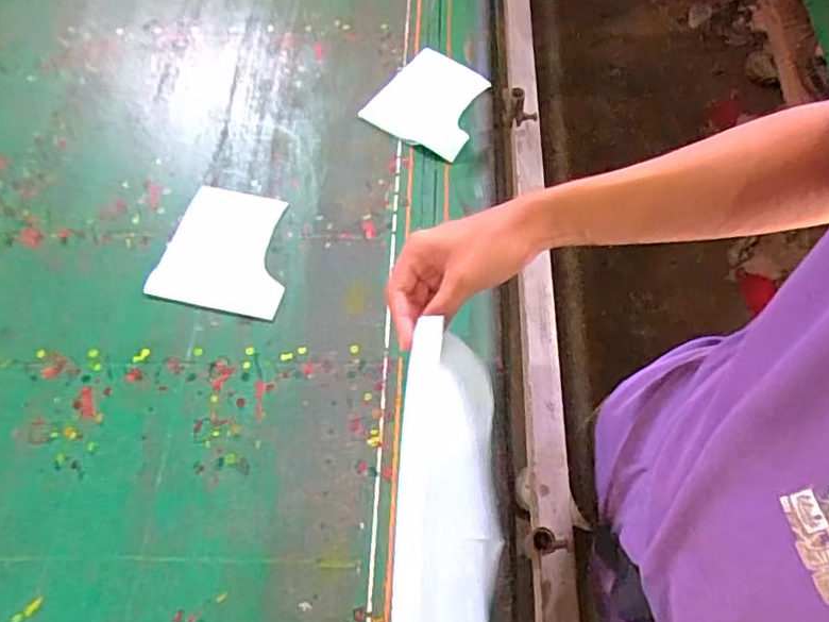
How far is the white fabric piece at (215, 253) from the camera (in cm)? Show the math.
Edge pixels: (147, 276), (280, 303)
True size ≈ 16.0 cm
Apparent size = √((280 − 147)² + (303 − 276)²) = 136 px
Focal length ≈ 640 px
Distance = focal length × true size ÷ apparent size = 640 × 16.0 ÷ 136 = 75.3 cm
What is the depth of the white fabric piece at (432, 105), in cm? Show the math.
Edge pixels: (375, 94), (467, 142)
True size ≈ 14.1 cm
Apparent size = √((467 − 375)² + (142 − 94)²) = 104 px
Distance = focal length × true size ÷ apparent size = 640 × 14.1 ÷ 104 = 86.8 cm
